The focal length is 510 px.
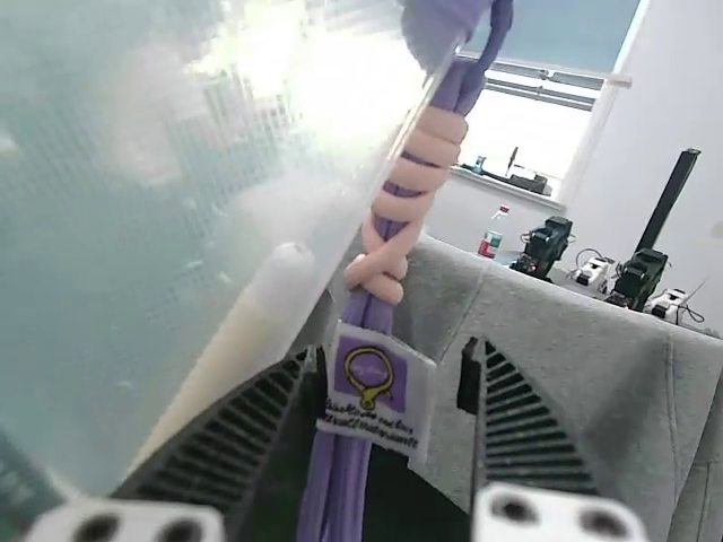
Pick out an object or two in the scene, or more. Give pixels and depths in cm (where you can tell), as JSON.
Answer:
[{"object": "small bottle", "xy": [489, 236]}, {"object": "grey cloth", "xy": [586, 339], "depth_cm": 53.8}, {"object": "black post", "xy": [674, 198]}, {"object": "bright window", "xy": [542, 131]}]

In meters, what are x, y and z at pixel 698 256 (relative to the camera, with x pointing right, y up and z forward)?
(1.407, 0.034, 2.094)

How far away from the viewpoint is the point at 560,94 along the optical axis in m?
2.702

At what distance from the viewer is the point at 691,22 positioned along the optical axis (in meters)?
2.170

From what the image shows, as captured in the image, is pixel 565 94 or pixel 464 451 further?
pixel 565 94

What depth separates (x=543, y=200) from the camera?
2.728m

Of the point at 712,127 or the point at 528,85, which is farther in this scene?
the point at 528,85

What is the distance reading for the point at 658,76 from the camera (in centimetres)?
227.8

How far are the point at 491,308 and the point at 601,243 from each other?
2149 millimetres

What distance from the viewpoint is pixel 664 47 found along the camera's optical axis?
226.0cm

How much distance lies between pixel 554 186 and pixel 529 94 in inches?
21.67

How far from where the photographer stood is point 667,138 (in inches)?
88.34

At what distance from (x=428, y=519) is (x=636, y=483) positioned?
210 mm

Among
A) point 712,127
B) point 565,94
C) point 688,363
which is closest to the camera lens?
point 688,363

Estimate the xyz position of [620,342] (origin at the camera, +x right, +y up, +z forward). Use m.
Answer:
(0.275, -0.080, 0.529)

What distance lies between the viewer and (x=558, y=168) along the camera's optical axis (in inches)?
106.73

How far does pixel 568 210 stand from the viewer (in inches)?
101.58

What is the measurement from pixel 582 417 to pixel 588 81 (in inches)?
98.93
